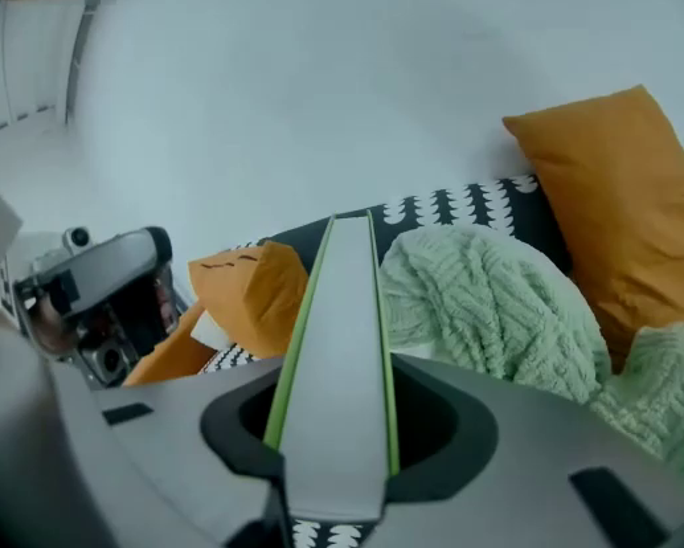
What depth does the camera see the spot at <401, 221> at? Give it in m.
0.388m
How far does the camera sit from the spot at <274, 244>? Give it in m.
0.316m
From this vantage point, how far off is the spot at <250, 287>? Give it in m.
0.313m
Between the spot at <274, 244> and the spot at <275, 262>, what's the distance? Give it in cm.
3.1cm
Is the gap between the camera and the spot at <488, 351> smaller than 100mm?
no
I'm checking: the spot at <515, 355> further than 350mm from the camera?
no
